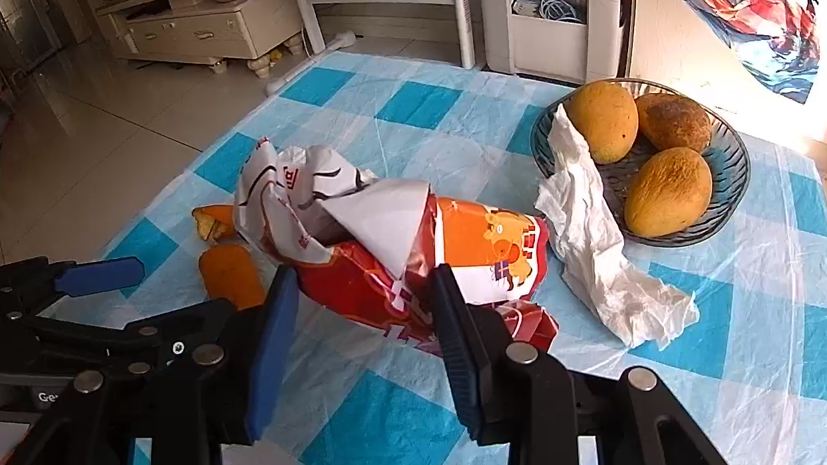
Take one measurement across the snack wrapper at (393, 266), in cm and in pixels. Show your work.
Physical span ≈ 4.9 cm
Endpoints: (373, 327), (422, 181)
Span in pixels = √((422 - 373)² + (327 - 181)²) = 154 px
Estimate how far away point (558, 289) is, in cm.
18.1
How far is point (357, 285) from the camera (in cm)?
11.5
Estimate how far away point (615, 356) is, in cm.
14.6
